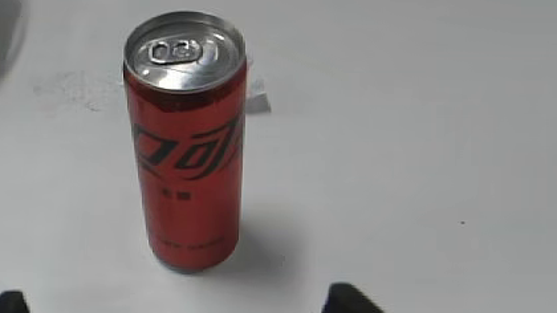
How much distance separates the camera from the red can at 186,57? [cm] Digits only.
28.1
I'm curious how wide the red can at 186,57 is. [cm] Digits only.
5.1
